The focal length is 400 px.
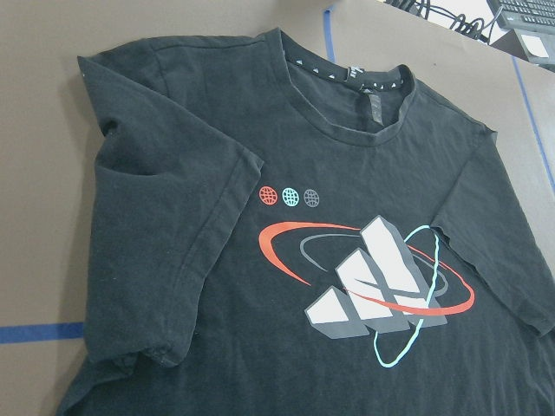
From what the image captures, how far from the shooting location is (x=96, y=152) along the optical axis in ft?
0.990

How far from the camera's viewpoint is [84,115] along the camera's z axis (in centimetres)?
30.6

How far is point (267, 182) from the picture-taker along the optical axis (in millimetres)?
363

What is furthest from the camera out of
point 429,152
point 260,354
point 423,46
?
point 423,46

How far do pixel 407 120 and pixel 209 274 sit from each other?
0.311 meters

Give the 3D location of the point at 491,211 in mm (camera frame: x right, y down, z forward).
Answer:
(264, 2, 499)

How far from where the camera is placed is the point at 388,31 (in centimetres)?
53.0

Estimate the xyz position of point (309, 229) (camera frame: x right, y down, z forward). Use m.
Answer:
(0.029, 0.017, 0.369)

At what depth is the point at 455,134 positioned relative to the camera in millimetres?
525

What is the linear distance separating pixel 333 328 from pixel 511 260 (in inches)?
10.69

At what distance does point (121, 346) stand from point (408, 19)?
1.803 feet

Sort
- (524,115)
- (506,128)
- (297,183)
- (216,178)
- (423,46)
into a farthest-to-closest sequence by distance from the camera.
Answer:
(524,115) → (506,128) → (423,46) → (297,183) → (216,178)

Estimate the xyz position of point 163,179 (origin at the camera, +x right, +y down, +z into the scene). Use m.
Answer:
(-0.086, -0.023, 0.304)

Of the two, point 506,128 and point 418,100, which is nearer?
point 418,100

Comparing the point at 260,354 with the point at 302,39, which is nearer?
the point at 260,354

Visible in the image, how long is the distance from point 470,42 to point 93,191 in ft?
1.982

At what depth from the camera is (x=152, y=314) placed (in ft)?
0.857

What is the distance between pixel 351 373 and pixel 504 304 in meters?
0.233

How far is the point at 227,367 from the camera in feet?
0.963

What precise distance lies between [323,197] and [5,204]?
0.834 feet

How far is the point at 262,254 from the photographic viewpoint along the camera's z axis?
1.110 feet

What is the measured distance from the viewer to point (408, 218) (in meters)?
0.433

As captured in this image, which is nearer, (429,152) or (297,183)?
(297,183)
